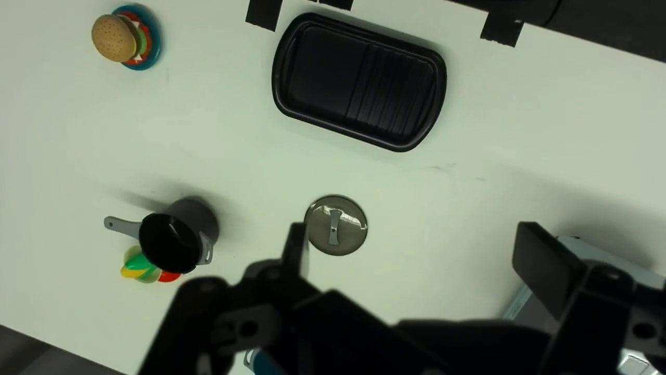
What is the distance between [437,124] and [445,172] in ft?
0.256

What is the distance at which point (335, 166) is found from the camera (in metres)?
0.633

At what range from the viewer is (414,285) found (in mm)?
675

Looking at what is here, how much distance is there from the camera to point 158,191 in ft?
2.331

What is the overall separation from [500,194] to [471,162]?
2.70 inches

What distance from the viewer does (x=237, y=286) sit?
4.67 inches

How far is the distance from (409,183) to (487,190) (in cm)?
12.0

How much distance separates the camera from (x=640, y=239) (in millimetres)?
580

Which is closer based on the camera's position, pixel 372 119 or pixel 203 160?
pixel 372 119

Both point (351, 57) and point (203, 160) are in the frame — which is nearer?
point (351, 57)

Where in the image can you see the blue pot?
(266, 366)

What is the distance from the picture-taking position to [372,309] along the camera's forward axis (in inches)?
27.80

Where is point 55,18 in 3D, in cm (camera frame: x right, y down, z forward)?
(-46.5, -28.5, 63.8)

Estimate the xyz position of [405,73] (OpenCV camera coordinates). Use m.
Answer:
(0.102, -0.167, 0.551)

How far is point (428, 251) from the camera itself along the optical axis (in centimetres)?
65.0

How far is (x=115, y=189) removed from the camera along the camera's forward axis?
28.57 inches

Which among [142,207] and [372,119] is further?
[142,207]

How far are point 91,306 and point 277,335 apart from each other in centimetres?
89.2
